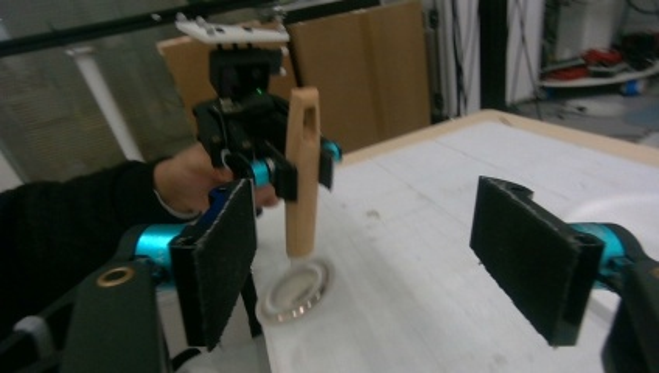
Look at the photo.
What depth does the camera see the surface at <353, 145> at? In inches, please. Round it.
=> Roughly 81 in.
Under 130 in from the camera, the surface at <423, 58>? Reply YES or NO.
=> YES
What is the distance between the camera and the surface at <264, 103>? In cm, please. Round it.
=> 27 cm.
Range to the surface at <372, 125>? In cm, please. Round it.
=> It's 205 cm away.
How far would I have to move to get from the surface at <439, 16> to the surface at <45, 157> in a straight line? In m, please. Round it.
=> It comes to 2.68 m.
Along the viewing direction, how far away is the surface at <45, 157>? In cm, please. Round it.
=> I'd estimate 221 cm.
